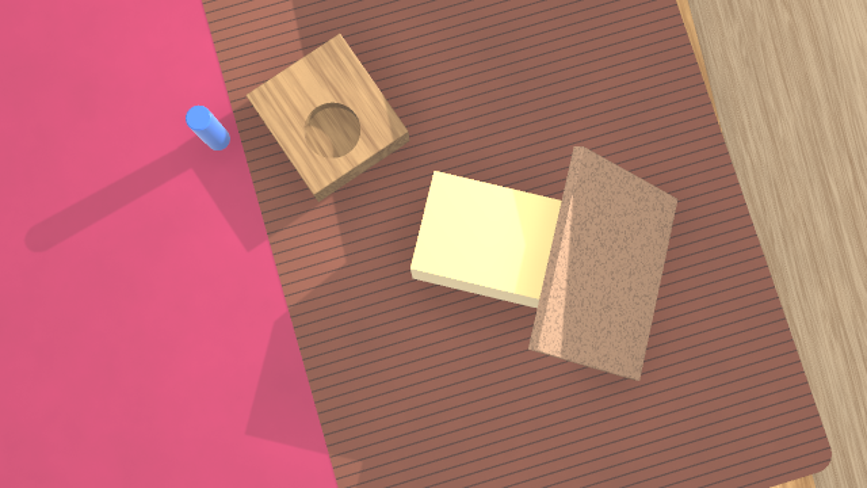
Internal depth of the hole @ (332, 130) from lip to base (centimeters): 1.3
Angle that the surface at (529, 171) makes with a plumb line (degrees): 90
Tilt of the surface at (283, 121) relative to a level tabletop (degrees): 0
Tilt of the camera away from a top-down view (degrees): 7
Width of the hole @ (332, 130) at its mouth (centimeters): 4.2
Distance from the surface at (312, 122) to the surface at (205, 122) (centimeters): 8.3
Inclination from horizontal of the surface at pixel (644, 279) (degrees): 45
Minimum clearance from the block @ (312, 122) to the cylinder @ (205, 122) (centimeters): 2.7
